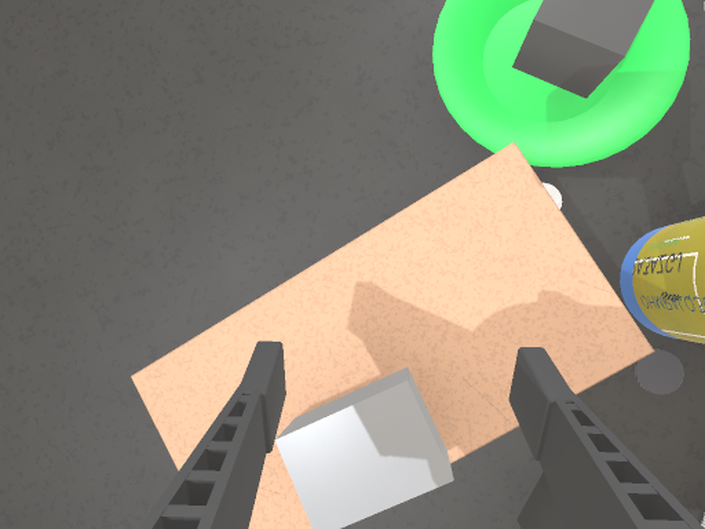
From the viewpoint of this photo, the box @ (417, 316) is 8 inches away.
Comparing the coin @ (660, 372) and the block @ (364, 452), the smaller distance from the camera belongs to the block.
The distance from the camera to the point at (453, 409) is 7 inches.
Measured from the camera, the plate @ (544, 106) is 10 inches away.
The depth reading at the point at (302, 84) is 11 inches.
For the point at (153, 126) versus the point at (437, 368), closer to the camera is the point at (437, 368).
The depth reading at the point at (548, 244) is 7 inches.
